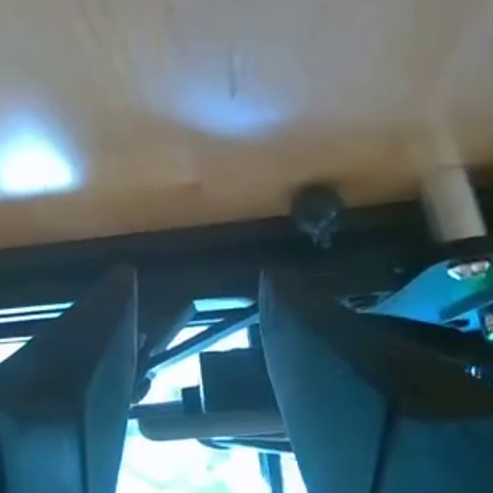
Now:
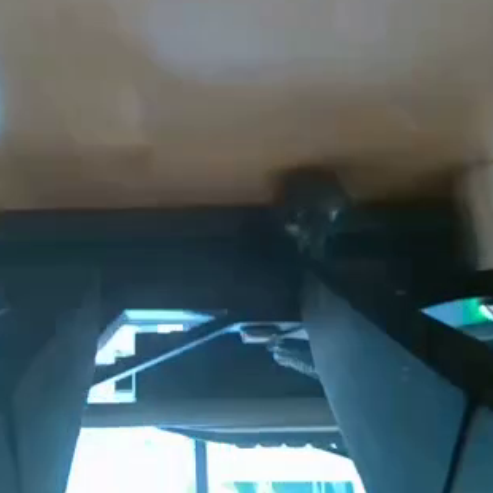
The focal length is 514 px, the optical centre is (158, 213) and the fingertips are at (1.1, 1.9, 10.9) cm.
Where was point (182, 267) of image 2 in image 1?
[227, 266]
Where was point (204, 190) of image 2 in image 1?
[238, 208]
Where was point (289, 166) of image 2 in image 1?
[297, 186]
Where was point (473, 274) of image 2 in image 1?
[441, 246]
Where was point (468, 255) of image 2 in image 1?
[435, 234]
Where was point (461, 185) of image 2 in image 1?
[425, 186]
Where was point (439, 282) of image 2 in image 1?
[425, 259]
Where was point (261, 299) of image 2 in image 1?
[290, 284]
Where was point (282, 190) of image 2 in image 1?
[295, 203]
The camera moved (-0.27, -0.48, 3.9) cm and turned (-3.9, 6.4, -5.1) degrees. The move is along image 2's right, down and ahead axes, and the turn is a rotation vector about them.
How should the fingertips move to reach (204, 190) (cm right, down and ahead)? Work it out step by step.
Same point in image 1: (238, 208)
Lens distortion: small
Without the rotation = (238, 208) rotated by (3.9, -6.4, 5.1) degrees = (182, 178)
Shift in x = 182 − 204 = -22 px
Pixels from centre = 182 − 158 = 24 px
Depth = (focal length × move right − pixels from centre × move ahead) ÷ shift = (514 × (-0.27) − 24 × 3.9) ÷ (-22) = (-138.78 − 93.6) ÷ (-22) = -232.38 ÷ (-22) = 10.6 cm
Right of the camera = (x − centre x) × depth ÷ focal length = (204 − 158) × 10.6 ÷ 514 = 0.9 cm
Down from the camera = (y − centre y) × depth ÷ focal length = (190 − 213) × 10.6 ÷ 514 = -0.5 cm
Offset = (right, down, depth) − fingertips = (0.9, -0.5, 10.6) − (1.1, 1.9, 10.9) = (-0.2, -2.4, -0.3) cm
Is that point where the fingertips would close? no
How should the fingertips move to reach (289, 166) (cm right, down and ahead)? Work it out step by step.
Same point in image 1: (297, 186)
Lens distortion: small
Without the rotation = (297, 186) rotated by (3.9, -6.4, 5.1) degrees = (241, 162)
Shift in x = 241 − 289 = -48 px
Pixels from centre = 241 − 158 = 83 px
Depth = (focal length × move right − pixels from centre × move ahead) ÷ shift = (514 × (-0.27) − 83 × 3.9) ÷ (-48) = (-138.78 − 323.7) ÷ (-48) = -462.48 ÷ (-48) = 9.6 cm
Right of the camera = (x − centre x) × depth ÷ focal length = (289 − 158) × 9.6 ÷ 514 = 2.4 cm
Down from the camera = (y − centre y) × depth ÷ focal length = (166 − 213) × 9.6 ÷ 514 = -0.9 cm
Offset = (right, down, depth) − fingertips = (2.4, -0.9, 9.6) − (1.1, 1.9, 10.9) = (1.3, -2.8, -1.3) cm
Is that point where the fingertips would close? no
